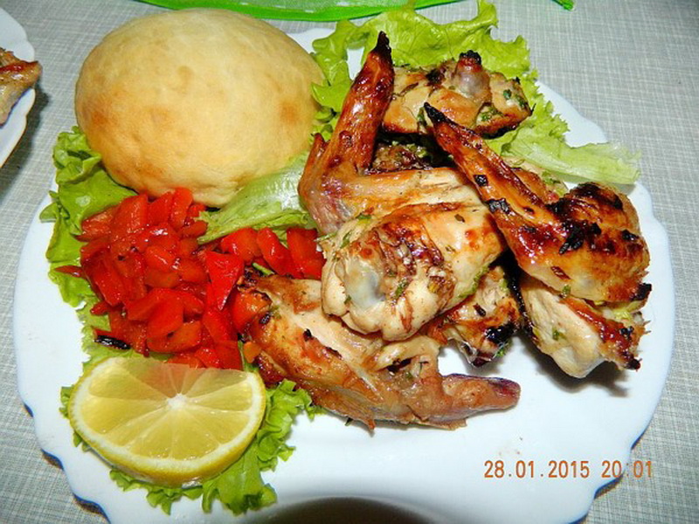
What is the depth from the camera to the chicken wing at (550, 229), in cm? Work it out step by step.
Edge pixels: (426, 107), (639, 293)
Real size across the line of sight: about 9.5 cm
Size in the image = sqrt((639 - 426)^2 + (293 - 107)^2) = 283 px
Focal length: about 500 px
Depth = focal length * real size / size in the image = 500 * 9.5 / 283 = 16.8 cm
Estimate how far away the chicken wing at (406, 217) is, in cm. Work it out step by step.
Edge pixels: (353, 80), (473, 290)
Real size across the line of sight: about 8.8 cm
Size in the image = sqrt((473 - 353)^2 + (290 - 80)^2) = 242 px
Depth = focal length * real size / size in the image = 500 * 8.8 / 242 = 18.2 cm
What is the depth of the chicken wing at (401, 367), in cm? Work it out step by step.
Edge pixels: (255, 282), (511, 407)
Real size across the line of sight: about 9.8 cm
Size in the image = sqrt((511 - 255)^2 + (407 - 282)^2) = 285 px
Depth = focal length * real size / size in the image = 500 * 9.8 / 285 = 17.2 cm
